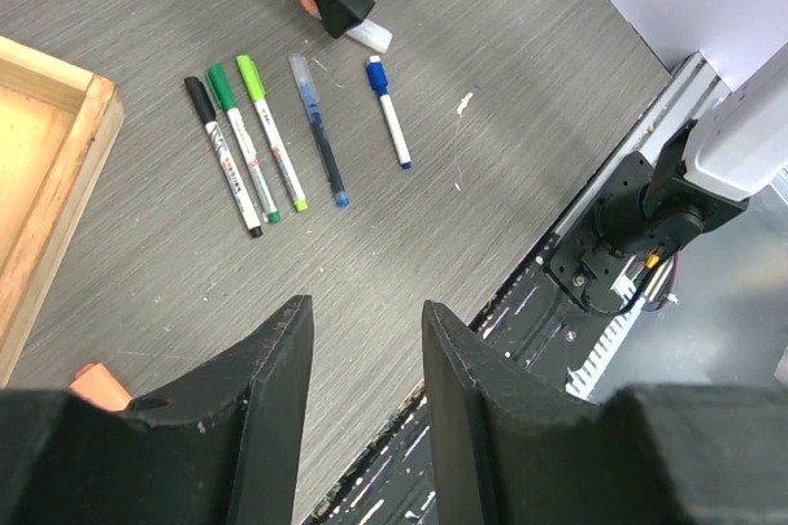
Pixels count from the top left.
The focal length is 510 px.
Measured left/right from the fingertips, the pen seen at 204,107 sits thirteen centimetres to the left.
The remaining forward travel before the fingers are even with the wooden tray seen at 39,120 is twenty-two centimetres.
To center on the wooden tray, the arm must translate left.
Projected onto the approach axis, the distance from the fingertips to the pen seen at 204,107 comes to twenty-seven centimetres.
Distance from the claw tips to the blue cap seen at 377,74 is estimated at thirty-seven centimetres.
